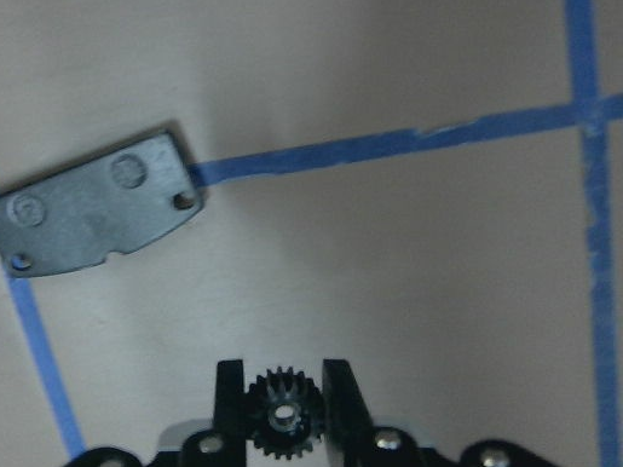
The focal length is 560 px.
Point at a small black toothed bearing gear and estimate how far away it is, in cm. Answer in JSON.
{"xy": [286, 403], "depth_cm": 15.3}
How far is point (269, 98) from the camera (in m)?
0.214
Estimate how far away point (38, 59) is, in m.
0.215
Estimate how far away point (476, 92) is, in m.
0.208
